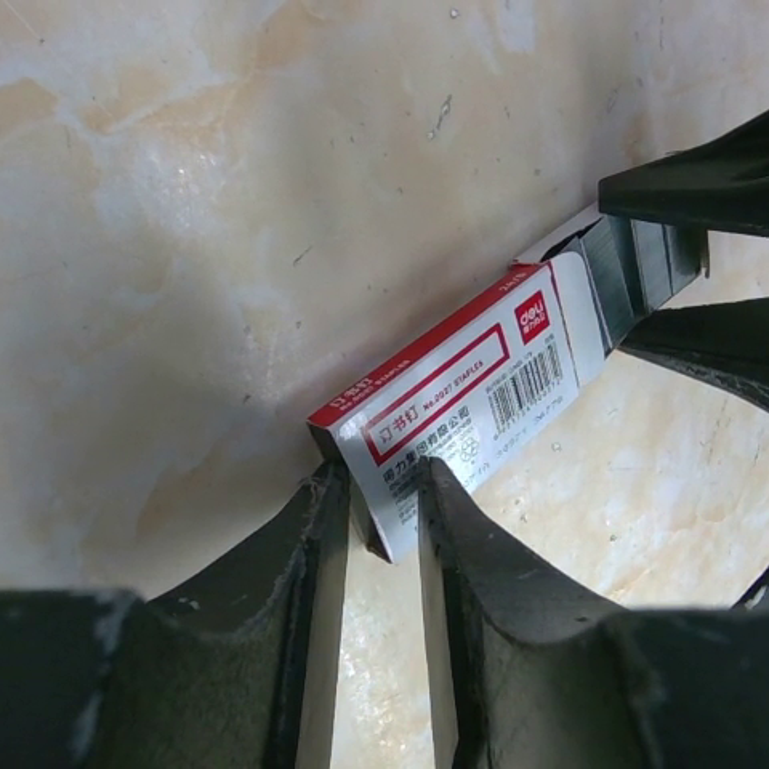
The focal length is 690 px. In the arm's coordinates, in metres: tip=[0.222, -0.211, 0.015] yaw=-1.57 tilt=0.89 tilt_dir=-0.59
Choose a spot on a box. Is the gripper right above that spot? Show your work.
Box: pixel (479, 383)
Where the gripper would land: (379, 474)
Error right in the image ≈ 0.025 m
Error up in the image ≈ 0.018 m
Image right, in the arm's axes = (cos(yaw), sin(yaw)) = (cos(-1.57), sin(-1.57)) = (0.001, -1.000)
Image up, in the arm's axes = (-sin(yaw), cos(yaw)) = (1.000, 0.001)
Move = error right × image right + error up × image up = 0.025 × (0.001, -1.000) + 0.018 × (1.000, 0.001) = (0.018, -0.025) m
New position = tip + move = (0.222, -0.211) + (0.018, -0.025) = (0.240, -0.236) m
Length of the move = √(0.018² + (-0.025)²) = 0.031 m
Lined up (within 0.02 m)? 0.031 ≥ 0.02, so no
